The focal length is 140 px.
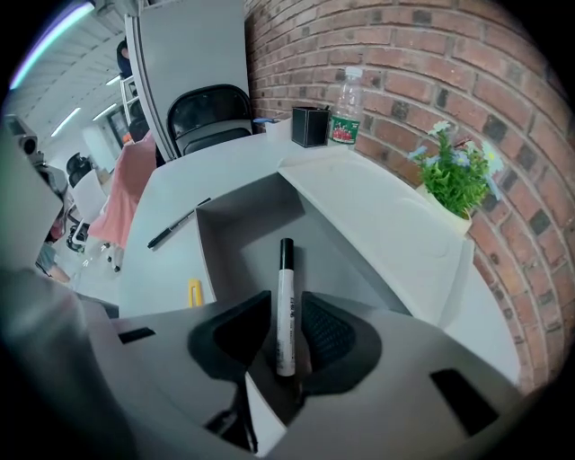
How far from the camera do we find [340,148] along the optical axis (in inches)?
7.92

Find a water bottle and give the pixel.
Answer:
(346,108)

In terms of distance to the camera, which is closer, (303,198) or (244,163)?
(303,198)

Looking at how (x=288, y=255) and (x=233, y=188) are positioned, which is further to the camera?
(x=233, y=188)

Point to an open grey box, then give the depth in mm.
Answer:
(236, 226), 186 mm

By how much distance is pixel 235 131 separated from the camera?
0.64 metres

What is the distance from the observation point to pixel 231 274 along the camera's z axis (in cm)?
15.0

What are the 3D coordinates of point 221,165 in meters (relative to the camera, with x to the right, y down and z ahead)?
(-0.184, -0.167, 0.335)

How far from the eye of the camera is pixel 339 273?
0.15 metres

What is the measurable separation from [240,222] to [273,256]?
6.9cm

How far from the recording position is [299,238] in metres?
0.18

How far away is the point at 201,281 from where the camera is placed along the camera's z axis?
0.490ft

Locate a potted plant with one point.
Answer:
[453,175]

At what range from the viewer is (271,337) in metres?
0.11

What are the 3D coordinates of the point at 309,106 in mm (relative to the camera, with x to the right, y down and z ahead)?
(78, -437, 398)

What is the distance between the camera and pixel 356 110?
0.691 feet

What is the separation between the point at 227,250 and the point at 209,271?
0.219 ft

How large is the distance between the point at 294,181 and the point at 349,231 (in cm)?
8.5

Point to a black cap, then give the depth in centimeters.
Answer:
(287, 252), 15.1 centimeters

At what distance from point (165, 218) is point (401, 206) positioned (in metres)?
0.38

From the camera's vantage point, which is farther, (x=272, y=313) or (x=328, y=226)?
(x=328, y=226)

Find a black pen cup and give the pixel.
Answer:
(309, 125)
